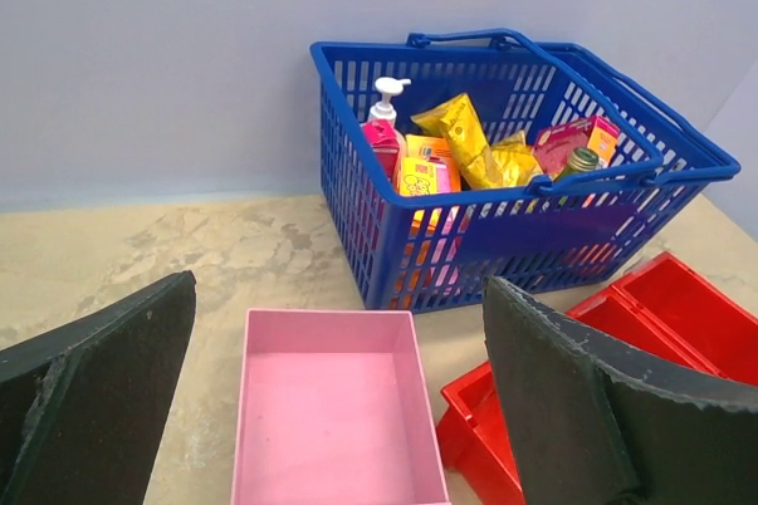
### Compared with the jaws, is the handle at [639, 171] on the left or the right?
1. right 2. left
1

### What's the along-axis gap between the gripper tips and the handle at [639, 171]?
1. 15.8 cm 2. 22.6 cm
2

